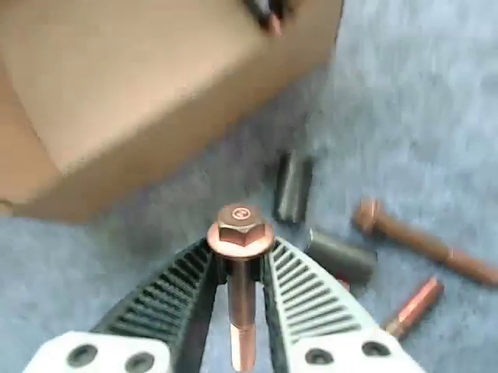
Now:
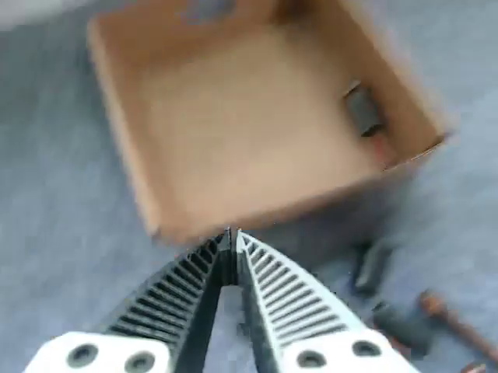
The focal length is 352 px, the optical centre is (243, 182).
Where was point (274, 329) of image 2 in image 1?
on the gripper
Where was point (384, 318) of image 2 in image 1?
[319, 247]
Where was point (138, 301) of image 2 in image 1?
on the gripper
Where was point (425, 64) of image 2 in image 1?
out of view
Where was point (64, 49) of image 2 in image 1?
out of view
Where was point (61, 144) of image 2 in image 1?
out of view
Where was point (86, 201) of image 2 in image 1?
out of view
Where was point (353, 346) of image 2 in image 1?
on the gripper
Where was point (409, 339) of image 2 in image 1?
[353, 266]
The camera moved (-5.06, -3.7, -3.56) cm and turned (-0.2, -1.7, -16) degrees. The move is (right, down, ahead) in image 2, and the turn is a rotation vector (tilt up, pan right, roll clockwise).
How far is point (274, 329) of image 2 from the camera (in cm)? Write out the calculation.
Match in image 1: it moves with the camera, so can't triangulate
Depth ≈ 8.2 cm
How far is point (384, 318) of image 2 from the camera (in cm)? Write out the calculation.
Match in image 1: (319, 247)
Lens distortion: small
Corrected for the turn = (319, 247) rotated by (0.2, 1.7, 16) degrees = (309, 266)
Shift in x = 309 - 384 = -75 px
Pixels from centre = 309 - 243 = 66 px
Depth = (focal length * move right - pixels from centre * move ahead) / shift = (352 * (-5.06) - 66 * (-3.56)) / (-75) = (-1781.12 - (-234.96)) / (-75) = -1546.16 / (-75) = 20.6 cm
